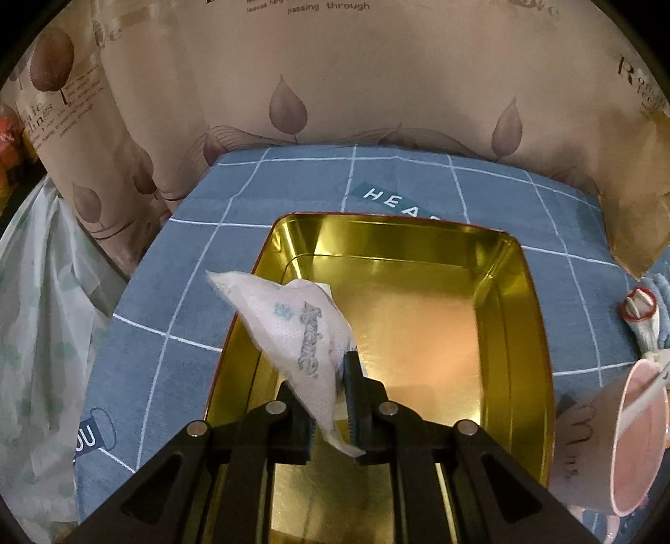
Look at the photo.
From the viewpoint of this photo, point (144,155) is 27.7 cm away.
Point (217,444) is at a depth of 6.2 cm.
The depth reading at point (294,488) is 12.0 cm.
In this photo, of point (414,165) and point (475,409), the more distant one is point (414,165).
